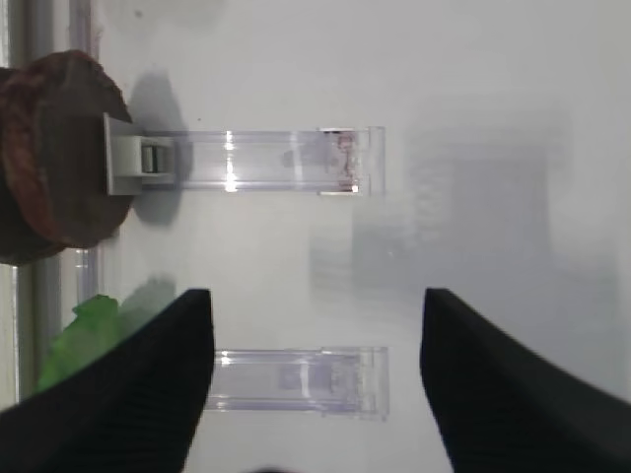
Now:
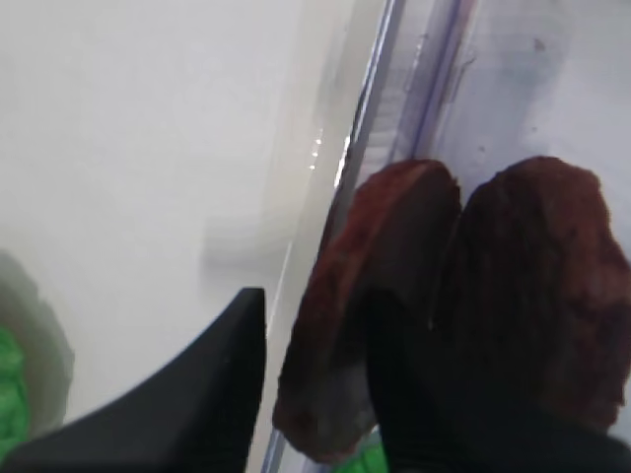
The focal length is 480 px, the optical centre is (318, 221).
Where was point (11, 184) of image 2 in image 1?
out of view
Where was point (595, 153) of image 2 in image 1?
[198, 67]
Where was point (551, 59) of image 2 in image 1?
[149, 18]
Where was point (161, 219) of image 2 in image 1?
out of view
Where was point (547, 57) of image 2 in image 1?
[146, 17]
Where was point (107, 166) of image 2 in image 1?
out of view
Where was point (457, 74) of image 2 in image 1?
[96, 42]
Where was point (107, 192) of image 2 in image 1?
out of view
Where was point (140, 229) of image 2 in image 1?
out of view
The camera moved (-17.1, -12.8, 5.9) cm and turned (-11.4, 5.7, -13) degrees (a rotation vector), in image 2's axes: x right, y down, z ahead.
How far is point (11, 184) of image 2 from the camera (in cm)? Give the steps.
Match in image 1: out of view, so can't triangulate
Depth ≈ 18.2 cm
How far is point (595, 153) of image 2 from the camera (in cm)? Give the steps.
Match in image 1: (198, 67)
Lens distortion: small
Without the rotation = (198, 67) rotated by (11.4, -5.7, 13) degrees = (186, -86)
Parallax in x = 186 - 595 = -409 px
Pixels from centre = 186 - 318 = -132 px
Depth = (focal length * move right - pixels from centre * move ahead) / parallax = (480 * (-17.1) - (-132) * 5.9) / (-409) = (-8208 - (-778.8)) / (-409) = -7429.2 / (-409) = 18.2 cm
